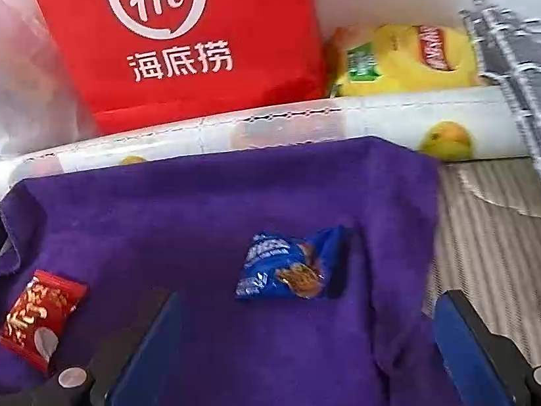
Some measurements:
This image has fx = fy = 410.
Horizontally, relative to the yellow snack packet at 369,60, is the purple towel at 267,378 left or right in the picture? Answer in JSON. -> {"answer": "left"}
Direction in the image for moving the purple towel at 267,378 to the yellow snack packet at 369,60? Answer up or down. Answer in JSON. -> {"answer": "up"}
In the image, does the purple towel at 267,378 appear up or down from the blue snack packet at 292,268? Answer in JSON. -> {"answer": "down"}
